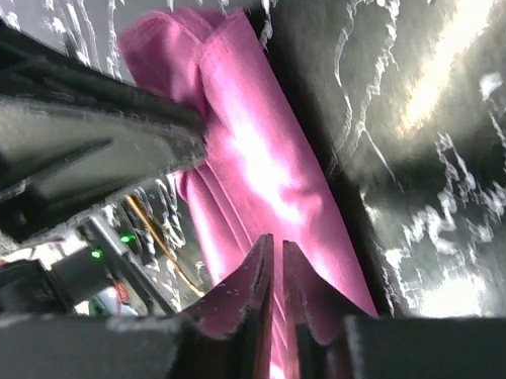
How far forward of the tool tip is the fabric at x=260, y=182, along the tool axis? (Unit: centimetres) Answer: 2.9 centimetres
